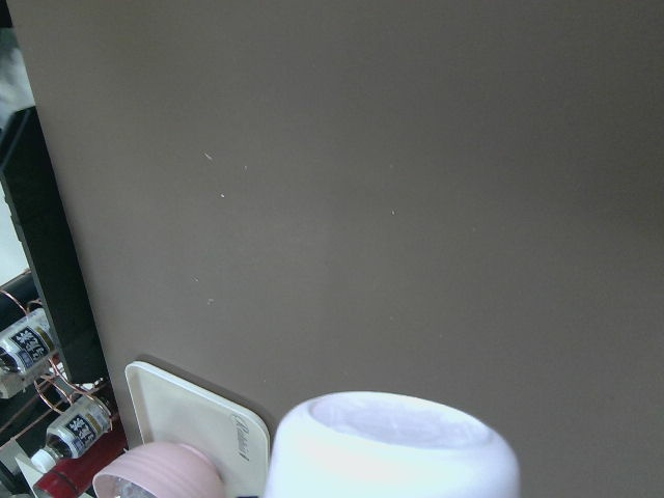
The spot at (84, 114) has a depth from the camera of 17.5 in.
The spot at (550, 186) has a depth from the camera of 10.4 in.
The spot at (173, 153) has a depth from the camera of 15.9 in.
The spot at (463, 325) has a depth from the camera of 12.9 in.
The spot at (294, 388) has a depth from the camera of 17.9 in.
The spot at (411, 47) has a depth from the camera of 10.8 in.
